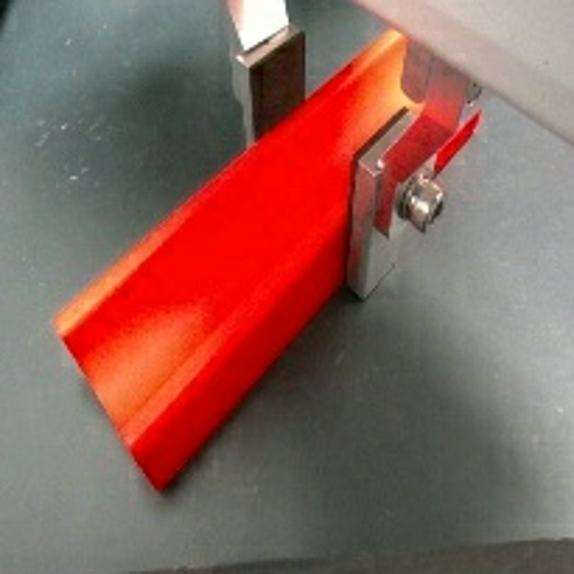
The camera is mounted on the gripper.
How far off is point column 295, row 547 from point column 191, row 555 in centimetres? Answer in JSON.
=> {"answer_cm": 2.5}
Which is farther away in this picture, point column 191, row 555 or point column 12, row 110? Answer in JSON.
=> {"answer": "point column 12, row 110"}
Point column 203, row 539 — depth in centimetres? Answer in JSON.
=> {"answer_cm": 10.7}
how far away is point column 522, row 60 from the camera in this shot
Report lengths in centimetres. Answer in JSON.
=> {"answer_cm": 6.2}
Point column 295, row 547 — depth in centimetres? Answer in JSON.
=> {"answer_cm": 10.5}
